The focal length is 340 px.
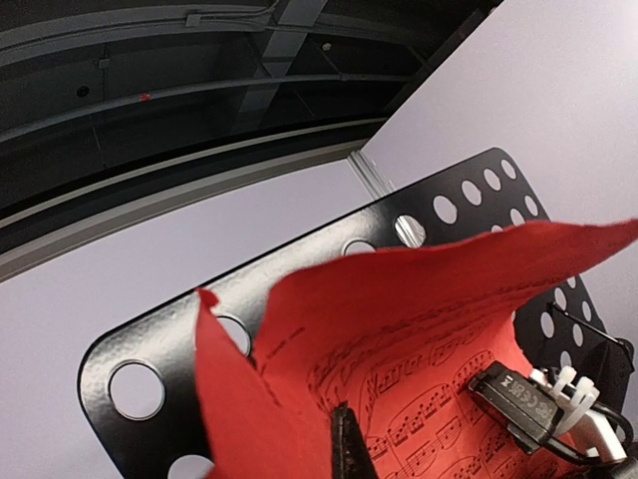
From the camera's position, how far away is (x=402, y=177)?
29.37 inches

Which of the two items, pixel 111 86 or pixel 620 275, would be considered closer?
pixel 620 275

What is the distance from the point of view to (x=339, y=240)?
0.567ft

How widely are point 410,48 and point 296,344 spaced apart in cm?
357.3

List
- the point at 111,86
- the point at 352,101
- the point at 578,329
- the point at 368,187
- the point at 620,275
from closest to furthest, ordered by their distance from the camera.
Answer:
1. the point at 578,329
2. the point at 620,275
3. the point at 368,187
4. the point at 111,86
5. the point at 352,101

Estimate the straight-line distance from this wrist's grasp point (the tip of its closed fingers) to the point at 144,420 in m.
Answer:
0.072

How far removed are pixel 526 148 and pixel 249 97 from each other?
232.3 cm

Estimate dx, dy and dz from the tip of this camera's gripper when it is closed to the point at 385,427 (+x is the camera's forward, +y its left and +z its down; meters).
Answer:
(0.041, -0.025, 0.028)

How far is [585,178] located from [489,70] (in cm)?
26.1

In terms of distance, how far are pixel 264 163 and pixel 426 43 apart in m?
2.088

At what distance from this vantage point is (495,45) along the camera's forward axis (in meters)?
0.485

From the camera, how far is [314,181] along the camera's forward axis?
2.395 ft

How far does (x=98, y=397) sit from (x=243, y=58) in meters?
2.651

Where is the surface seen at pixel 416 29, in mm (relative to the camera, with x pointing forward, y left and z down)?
(2676, -843, -2108)

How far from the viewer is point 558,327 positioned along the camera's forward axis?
0.791ft

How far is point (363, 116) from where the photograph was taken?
3.308 metres

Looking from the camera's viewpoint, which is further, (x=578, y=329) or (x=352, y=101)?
(x=352, y=101)

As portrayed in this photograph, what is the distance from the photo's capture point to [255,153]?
2.613 metres

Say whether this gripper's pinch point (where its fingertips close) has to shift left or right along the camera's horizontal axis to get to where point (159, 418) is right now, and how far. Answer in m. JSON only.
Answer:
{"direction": "left", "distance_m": 0.065}

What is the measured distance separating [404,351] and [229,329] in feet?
0.240

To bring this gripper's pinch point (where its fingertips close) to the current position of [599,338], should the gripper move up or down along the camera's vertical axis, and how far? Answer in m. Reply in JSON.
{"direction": "down", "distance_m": 0.045}

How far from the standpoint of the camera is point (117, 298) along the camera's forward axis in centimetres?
45.0

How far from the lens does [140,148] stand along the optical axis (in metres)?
2.361

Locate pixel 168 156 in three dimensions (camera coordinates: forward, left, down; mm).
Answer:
(2114, 1120, -652)

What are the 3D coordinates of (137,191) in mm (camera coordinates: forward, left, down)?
(2091, 1357, -411)

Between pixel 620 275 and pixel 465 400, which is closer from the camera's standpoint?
pixel 465 400

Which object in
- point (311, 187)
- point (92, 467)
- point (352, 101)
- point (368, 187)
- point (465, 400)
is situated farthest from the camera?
point (352, 101)
